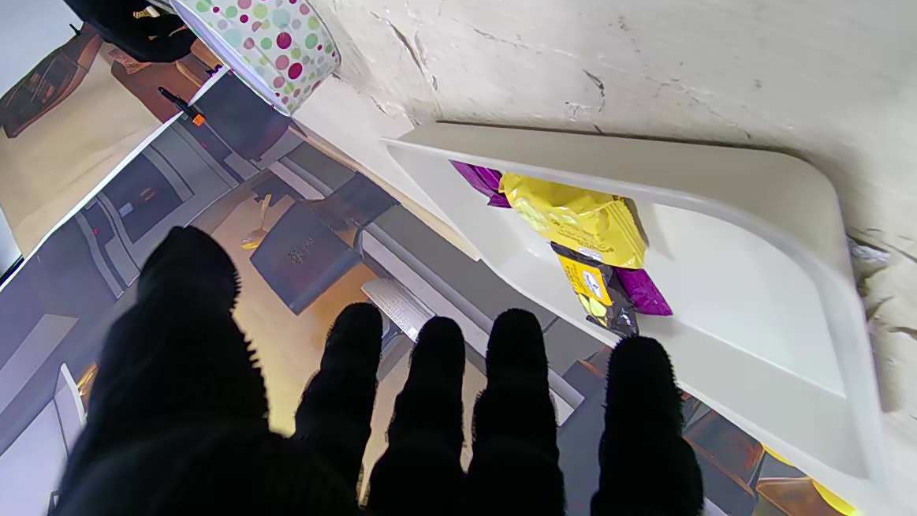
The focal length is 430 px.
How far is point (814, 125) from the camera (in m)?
0.126
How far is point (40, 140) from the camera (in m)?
2.589
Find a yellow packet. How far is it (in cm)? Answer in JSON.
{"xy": [583, 218], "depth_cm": 22.1}
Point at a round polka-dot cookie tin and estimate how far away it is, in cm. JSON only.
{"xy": [239, 4], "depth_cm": 32.2}
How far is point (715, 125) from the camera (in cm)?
15.2
